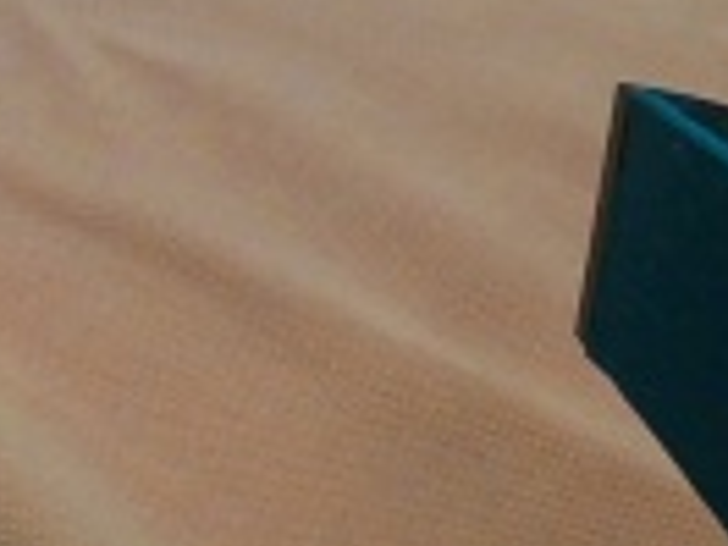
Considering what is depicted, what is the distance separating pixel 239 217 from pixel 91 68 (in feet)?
0.135

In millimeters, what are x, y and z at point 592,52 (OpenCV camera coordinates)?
(37, -38, 214)

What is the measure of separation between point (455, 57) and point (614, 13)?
3.3cm

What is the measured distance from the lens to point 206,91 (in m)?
0.193

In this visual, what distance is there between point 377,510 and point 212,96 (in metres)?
0.076

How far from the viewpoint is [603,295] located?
10.8 cm

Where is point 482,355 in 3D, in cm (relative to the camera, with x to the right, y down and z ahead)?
(1.4, 1.0, 16.5)

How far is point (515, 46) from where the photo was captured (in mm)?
212

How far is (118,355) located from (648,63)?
108mm

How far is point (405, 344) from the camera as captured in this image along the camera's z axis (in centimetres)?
16.4

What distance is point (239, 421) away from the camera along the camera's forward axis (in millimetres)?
152

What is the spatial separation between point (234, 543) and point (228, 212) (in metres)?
0.053

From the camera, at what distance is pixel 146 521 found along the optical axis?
0.461 feet

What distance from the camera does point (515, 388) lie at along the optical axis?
0.532 feet

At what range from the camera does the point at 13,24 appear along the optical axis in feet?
0.649

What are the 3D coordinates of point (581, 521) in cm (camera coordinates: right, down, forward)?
(2.4, 2.8, 15.1)

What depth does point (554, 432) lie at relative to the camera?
6.26 inches
